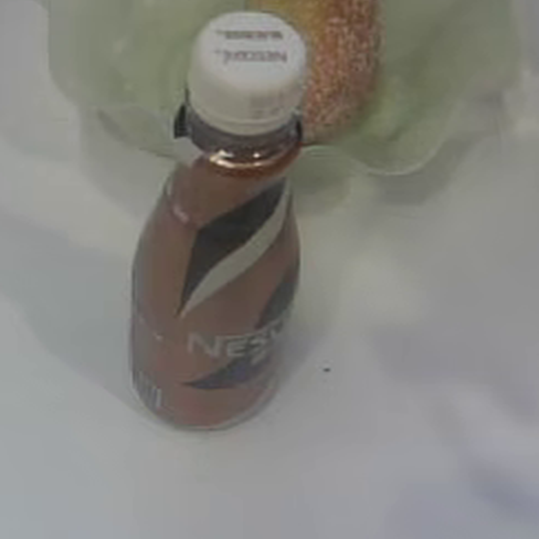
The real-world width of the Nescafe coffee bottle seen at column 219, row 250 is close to 4.6 centimeters.
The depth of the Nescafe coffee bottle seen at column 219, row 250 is 33.9 centimeters.
